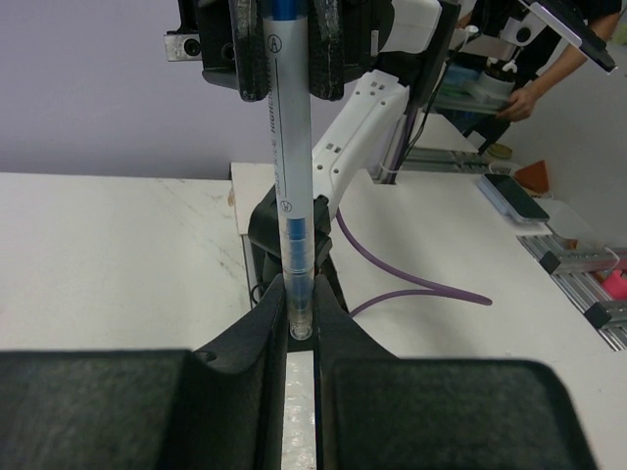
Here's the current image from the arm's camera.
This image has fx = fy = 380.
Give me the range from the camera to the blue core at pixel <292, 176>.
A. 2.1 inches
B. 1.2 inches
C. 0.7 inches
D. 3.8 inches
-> D.
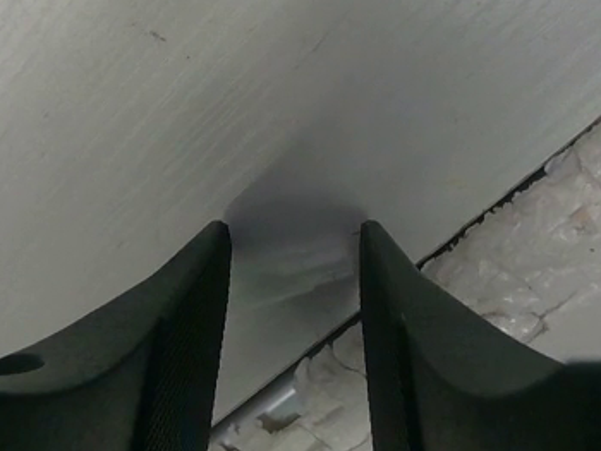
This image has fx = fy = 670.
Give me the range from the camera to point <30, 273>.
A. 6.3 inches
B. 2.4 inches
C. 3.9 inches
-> A.
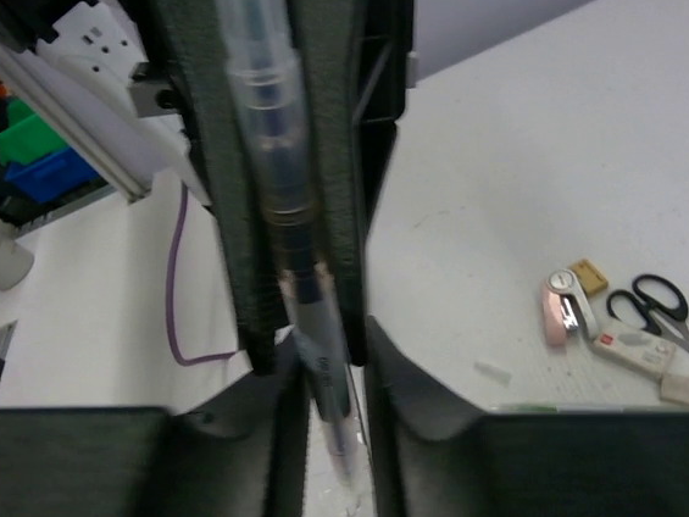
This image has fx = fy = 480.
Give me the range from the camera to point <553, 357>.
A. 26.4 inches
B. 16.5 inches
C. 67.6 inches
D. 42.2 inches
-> B.
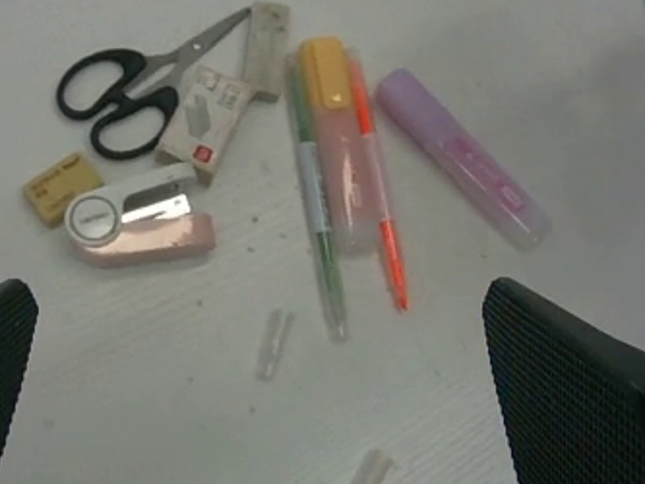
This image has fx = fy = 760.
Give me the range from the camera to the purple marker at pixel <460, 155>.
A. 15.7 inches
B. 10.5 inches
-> A.
